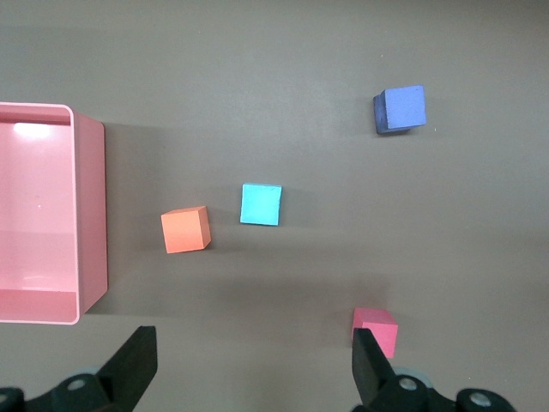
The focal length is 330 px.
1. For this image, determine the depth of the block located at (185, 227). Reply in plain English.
Close to 51.5 centimeters.
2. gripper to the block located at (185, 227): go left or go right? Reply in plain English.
Pretty sure it's left.
